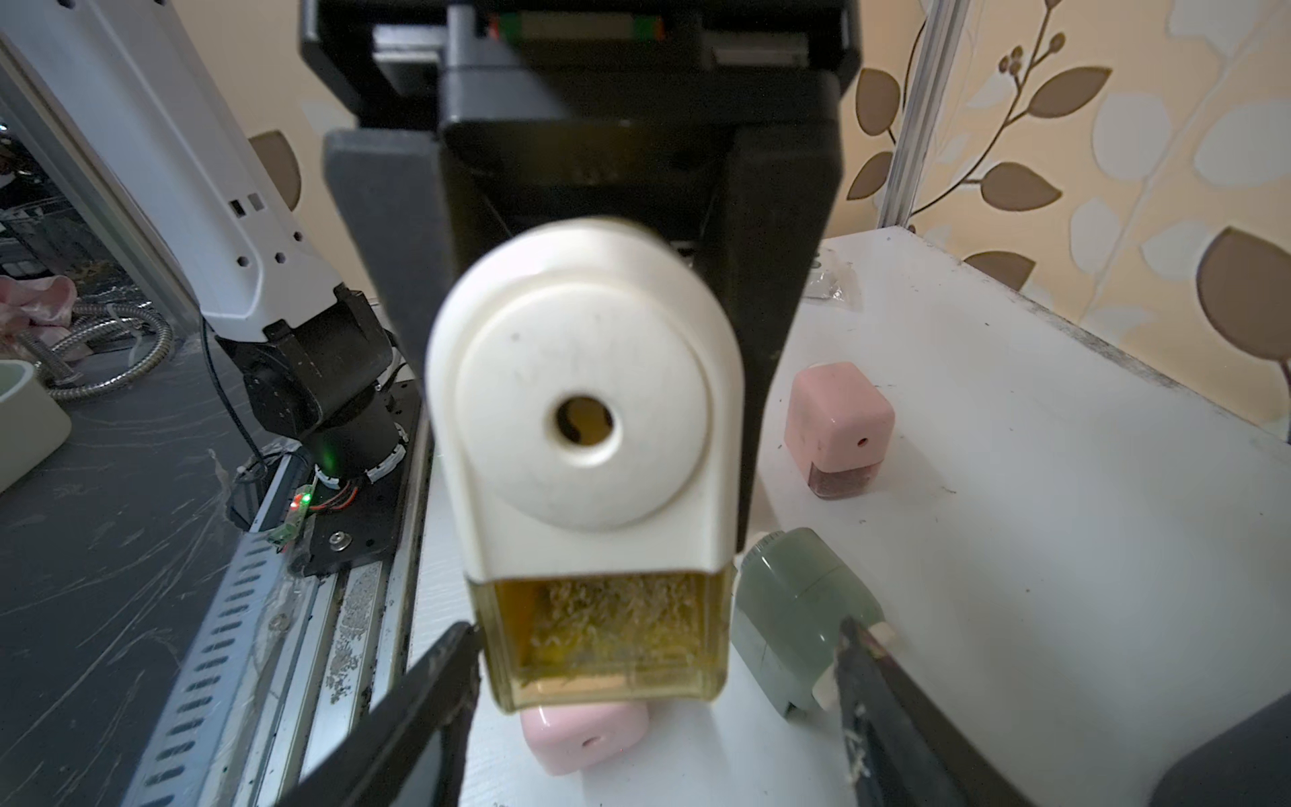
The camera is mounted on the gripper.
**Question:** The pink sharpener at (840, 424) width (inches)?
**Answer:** 3.0 inches, roughly.

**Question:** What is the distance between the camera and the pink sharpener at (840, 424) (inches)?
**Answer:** 12.5 inches.

